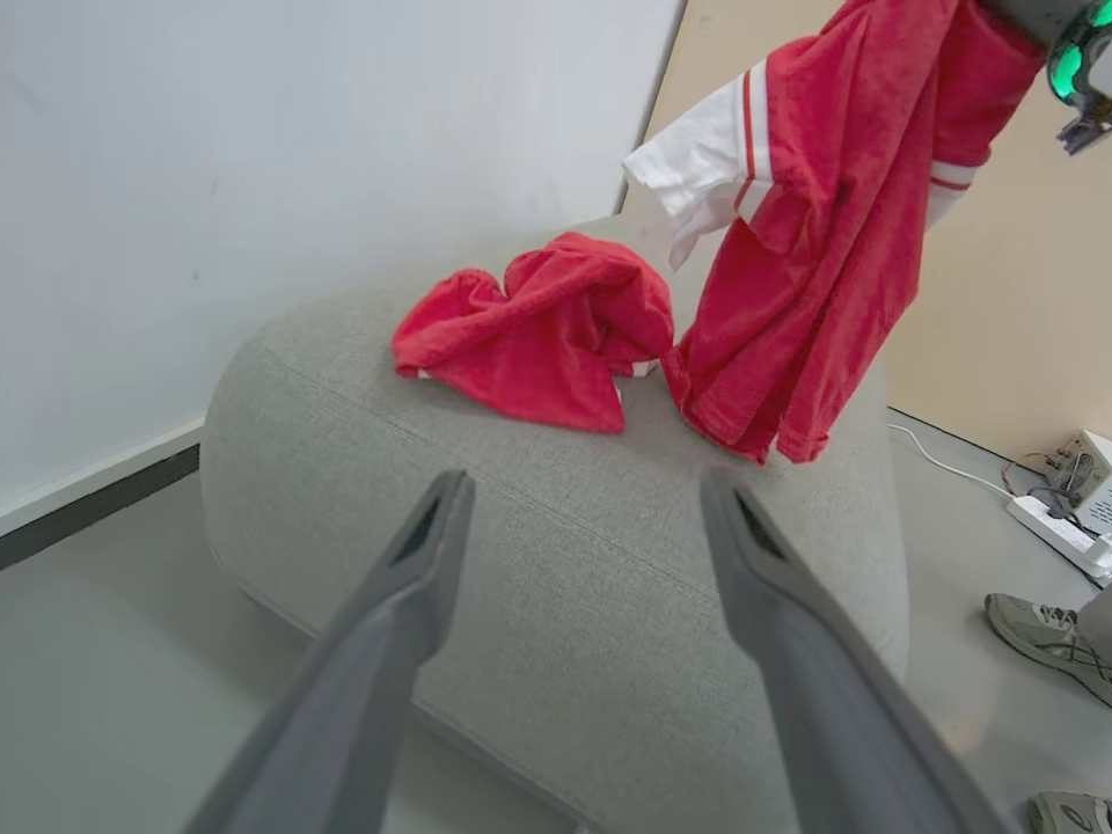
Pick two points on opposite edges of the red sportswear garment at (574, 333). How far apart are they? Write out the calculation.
True size: about 17.9 cm
Edge pixels: (439, 283), (653, 363)
Size in pixels = sqrt((653 - 439)^2 + (363 - 283)^2) = 228 px
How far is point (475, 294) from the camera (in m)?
0.44
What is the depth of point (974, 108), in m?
0.29
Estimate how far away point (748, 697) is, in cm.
33.7
